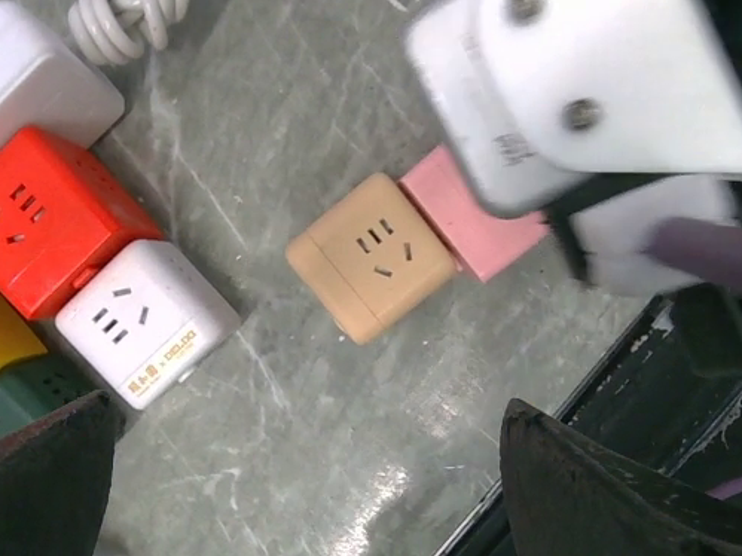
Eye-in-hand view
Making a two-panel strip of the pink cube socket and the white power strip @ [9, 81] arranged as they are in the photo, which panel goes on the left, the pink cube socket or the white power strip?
The white power strip
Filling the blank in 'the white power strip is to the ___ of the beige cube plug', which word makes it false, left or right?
Right
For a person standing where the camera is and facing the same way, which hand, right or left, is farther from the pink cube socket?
Left
